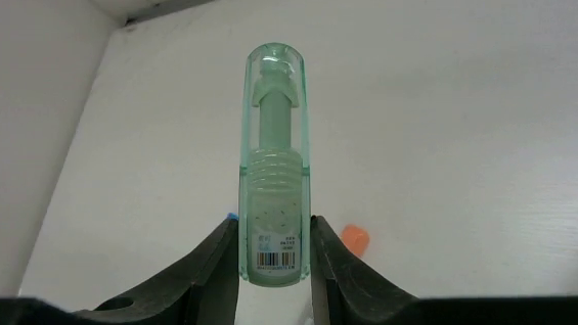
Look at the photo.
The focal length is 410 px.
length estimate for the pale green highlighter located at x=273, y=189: 86 mm.
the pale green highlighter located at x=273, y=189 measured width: 25 mm.
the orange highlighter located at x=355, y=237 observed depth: 331 mm.
